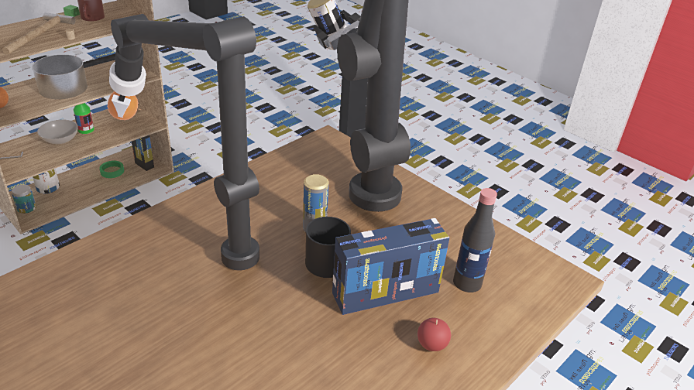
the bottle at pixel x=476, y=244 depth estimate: 4.0 feet
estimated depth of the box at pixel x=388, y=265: 3.9 feet
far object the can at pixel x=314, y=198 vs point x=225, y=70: the can at pixel x=314, y=198
